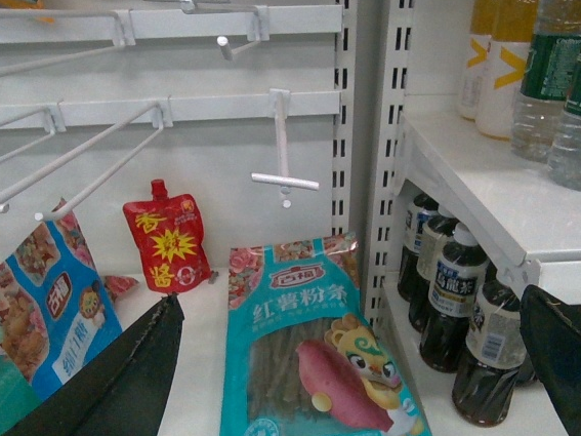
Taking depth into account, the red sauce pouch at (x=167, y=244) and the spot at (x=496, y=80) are 46.4 cm apart.
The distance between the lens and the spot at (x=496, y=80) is 42.6 cm.
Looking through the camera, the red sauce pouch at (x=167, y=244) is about 58.7 cm away.
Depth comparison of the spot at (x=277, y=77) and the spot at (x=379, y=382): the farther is the spot at (x=277, y=77).
